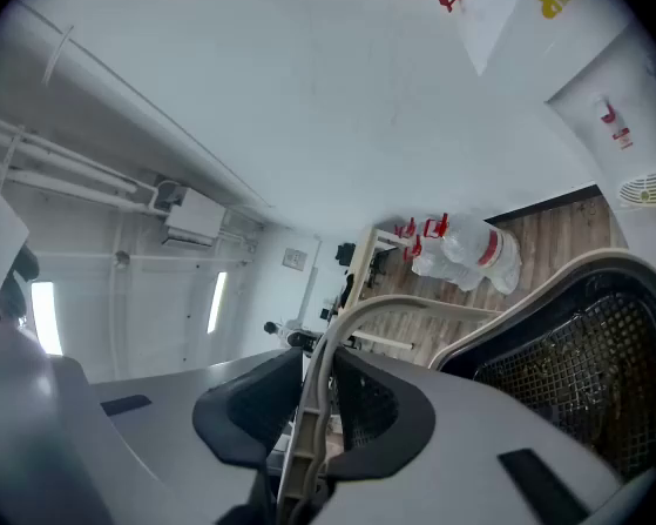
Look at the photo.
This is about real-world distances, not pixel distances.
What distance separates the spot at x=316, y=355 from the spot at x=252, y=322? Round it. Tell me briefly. Looks like 4.3 meters.
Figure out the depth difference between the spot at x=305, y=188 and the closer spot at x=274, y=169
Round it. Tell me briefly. Looks like 0.2 meters.
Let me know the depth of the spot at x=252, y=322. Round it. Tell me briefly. Somewhere near 3.8 meters.
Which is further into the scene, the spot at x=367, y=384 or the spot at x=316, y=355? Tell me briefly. I think the spot at x=316, y=355.
